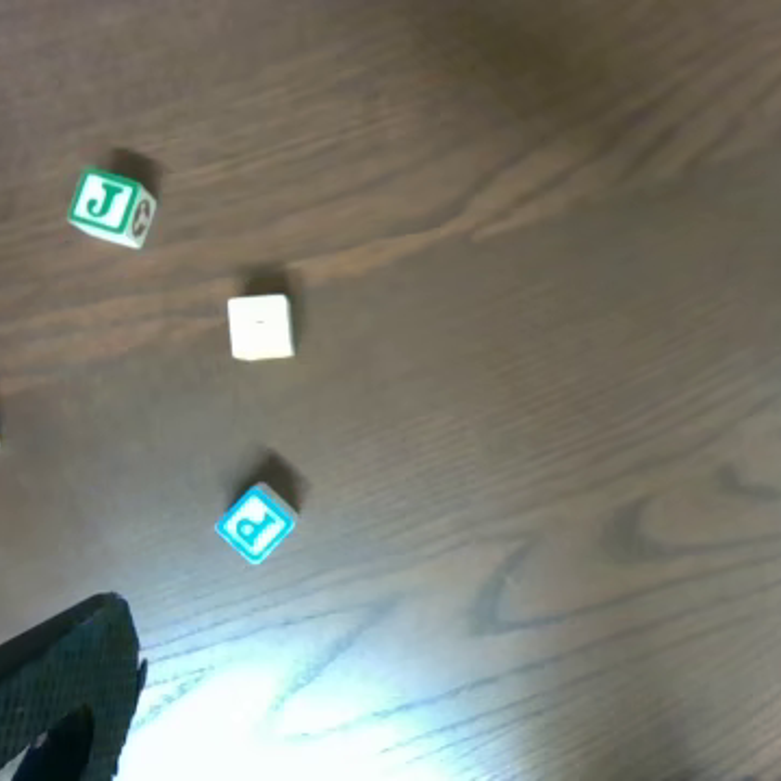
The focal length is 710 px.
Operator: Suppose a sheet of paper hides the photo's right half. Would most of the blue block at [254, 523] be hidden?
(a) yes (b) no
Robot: (b)
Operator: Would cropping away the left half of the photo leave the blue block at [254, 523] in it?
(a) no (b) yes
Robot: (a)
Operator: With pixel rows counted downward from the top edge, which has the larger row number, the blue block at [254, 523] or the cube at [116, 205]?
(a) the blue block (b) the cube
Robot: (a)
